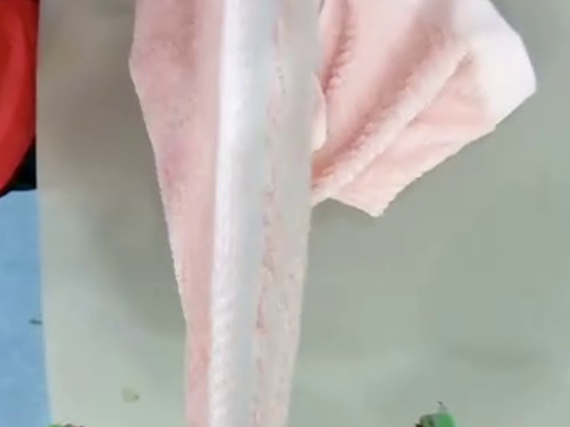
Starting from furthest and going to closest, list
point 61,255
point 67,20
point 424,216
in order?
1. point 61,255
2. point 67,20
3. point 424,216

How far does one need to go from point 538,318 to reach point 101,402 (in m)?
0.433

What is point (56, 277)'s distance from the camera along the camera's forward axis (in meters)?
0.575

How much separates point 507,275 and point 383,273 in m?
0.102

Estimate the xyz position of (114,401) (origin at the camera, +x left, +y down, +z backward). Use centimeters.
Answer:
(17.3, 19.0, -58.3)

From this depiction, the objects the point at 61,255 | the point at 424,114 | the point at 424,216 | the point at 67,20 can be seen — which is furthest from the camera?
the point at 61,255

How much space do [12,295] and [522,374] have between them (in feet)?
5.159

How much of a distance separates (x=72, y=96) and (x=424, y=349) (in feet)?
1.276

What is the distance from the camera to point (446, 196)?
18.53 inches

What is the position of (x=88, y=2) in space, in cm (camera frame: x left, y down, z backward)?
(17.7, -19.7, -51.7)

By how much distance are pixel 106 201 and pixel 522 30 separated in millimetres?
388

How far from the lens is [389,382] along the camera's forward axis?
1.667 ft

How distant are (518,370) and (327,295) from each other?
0.581 ft

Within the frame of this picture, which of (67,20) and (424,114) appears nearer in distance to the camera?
(424,114)

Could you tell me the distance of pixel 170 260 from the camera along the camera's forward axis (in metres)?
0.539

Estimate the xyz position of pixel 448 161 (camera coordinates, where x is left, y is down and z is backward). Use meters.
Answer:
(-0.128, -0.042, -0.466)

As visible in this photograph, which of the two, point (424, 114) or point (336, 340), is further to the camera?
point (336, 340)

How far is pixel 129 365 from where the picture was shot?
570 millimetres

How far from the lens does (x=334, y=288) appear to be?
0.506 meters

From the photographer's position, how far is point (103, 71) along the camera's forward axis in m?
0.524

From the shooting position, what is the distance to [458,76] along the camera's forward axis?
40.7cm

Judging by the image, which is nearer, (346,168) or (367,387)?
(346,168)

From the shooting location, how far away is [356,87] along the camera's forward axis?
42.8 cm
